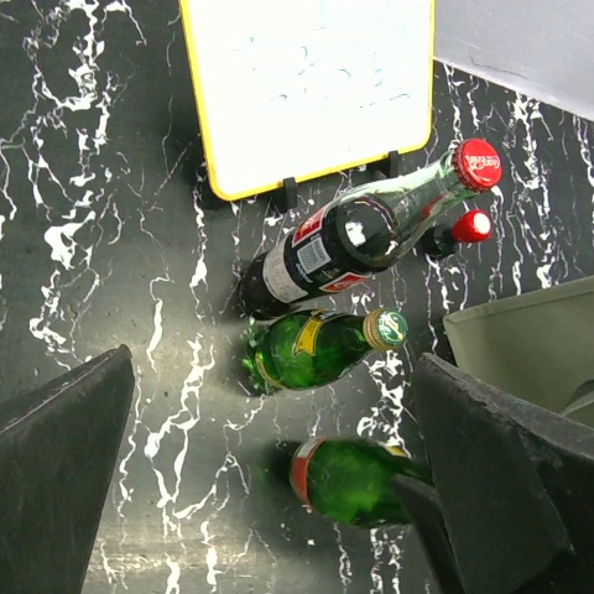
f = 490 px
1. When swapping the red cap at (477, 161) and the bottle at (353, 238), which object travels toward the left of the frame: the bottle at (353, 238) or the red cap at (477, 161)?
the red cap
2. Looking through the wrist camera, on which side of the gripper would you not find the bottle at (353, 238): left or right?
left
